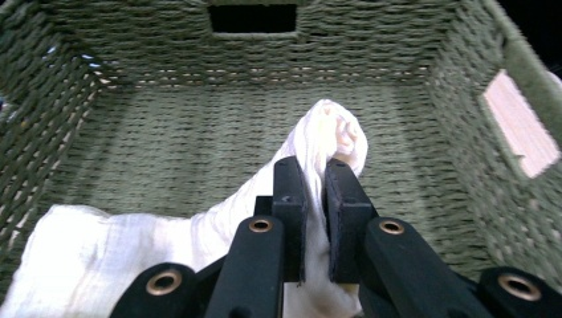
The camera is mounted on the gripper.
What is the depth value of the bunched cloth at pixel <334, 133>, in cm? Looks like 10 centimetres.
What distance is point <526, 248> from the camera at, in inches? The camera is 7 inches from point <526, 248>.
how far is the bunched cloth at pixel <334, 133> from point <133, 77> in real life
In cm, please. Roughly 30 centimetres.
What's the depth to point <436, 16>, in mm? It's 265 millimetres away.
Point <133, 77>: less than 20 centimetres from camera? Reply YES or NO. NO
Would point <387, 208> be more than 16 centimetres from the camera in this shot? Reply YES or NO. YES
